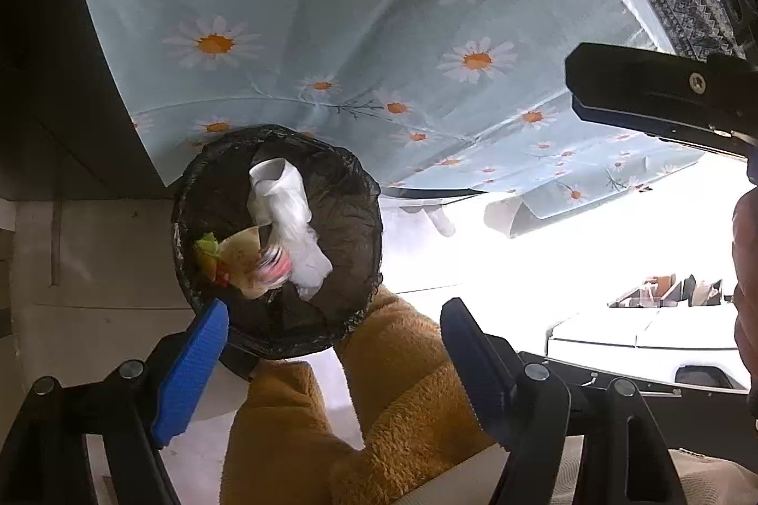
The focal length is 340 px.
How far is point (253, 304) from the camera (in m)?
0.41
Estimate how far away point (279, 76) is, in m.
0.24
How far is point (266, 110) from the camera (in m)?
0.31
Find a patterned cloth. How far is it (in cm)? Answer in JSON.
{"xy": [388, 7], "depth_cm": 16.6}
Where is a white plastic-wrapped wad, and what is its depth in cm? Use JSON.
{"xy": [278, 200], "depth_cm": 41.2}
